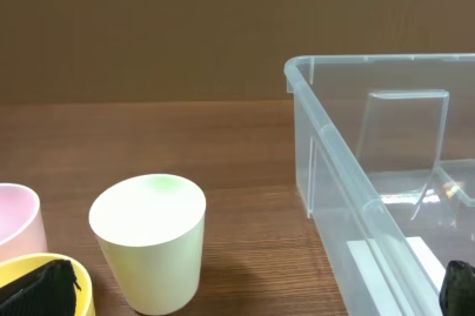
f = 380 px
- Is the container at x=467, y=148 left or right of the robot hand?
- Right for the container at x=467, y=148.
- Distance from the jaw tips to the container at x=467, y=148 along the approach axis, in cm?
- Looks like 34.0 centimetres.
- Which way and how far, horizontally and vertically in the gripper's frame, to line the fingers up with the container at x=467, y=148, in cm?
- Move the gripper 25.0 centimetres right and 13.5 centimetres down.
